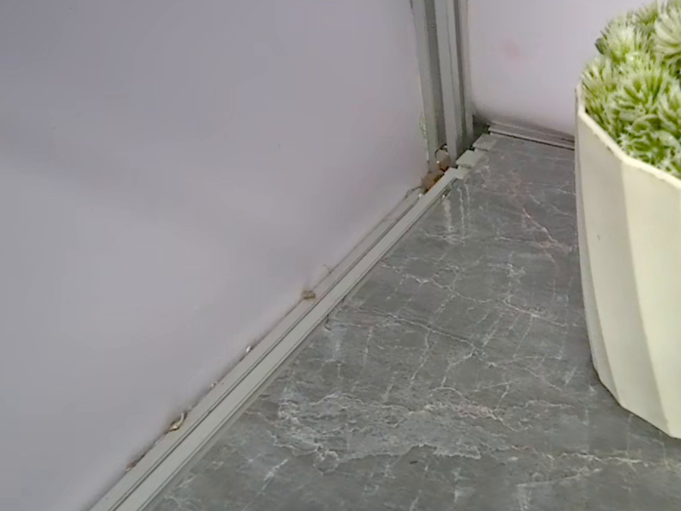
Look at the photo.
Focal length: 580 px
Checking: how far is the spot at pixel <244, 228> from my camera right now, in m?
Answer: 0.356
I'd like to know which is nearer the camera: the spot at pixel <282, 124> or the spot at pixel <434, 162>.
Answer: spot at pixel <282, 124>
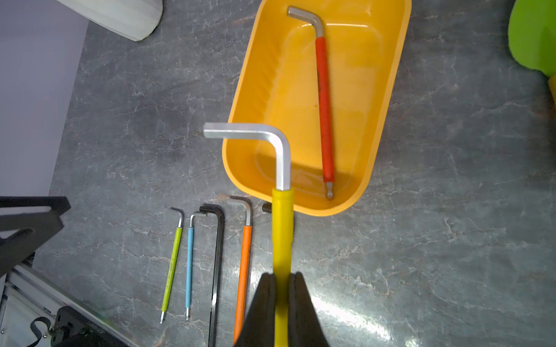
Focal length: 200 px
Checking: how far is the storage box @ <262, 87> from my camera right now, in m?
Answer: 0.278
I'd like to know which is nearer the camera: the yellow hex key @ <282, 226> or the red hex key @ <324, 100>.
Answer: yellow hex key
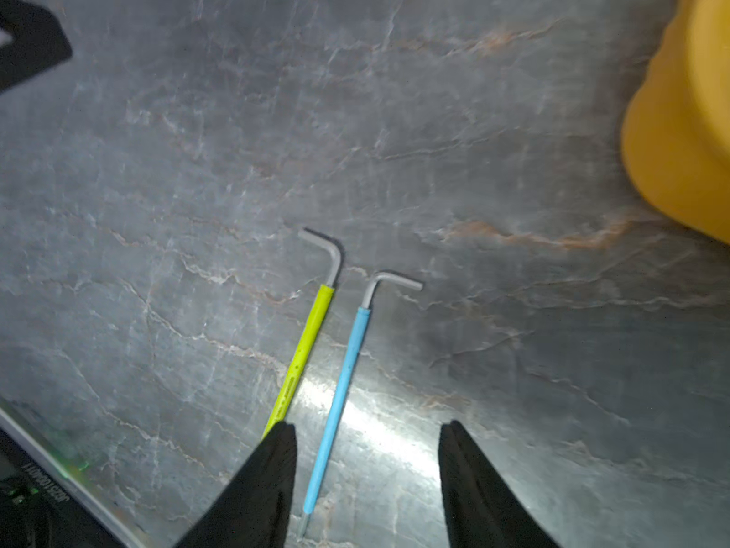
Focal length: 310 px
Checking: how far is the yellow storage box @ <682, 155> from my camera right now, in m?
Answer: 0.101
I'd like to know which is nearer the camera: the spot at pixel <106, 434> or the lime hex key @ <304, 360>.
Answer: lime hex key @ <304, 360>
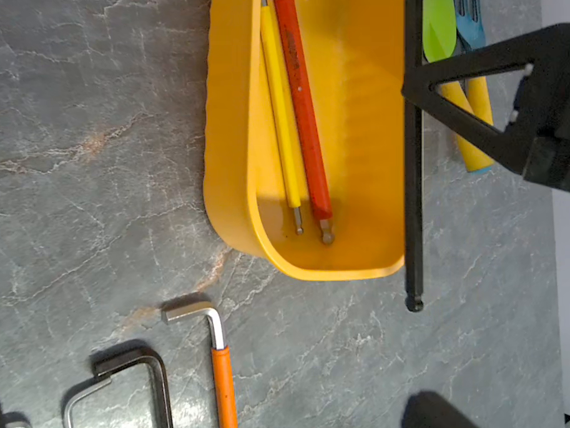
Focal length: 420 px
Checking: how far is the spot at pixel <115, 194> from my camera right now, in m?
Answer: 0.231
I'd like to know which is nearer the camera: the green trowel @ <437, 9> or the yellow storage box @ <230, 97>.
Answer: yellow storage box
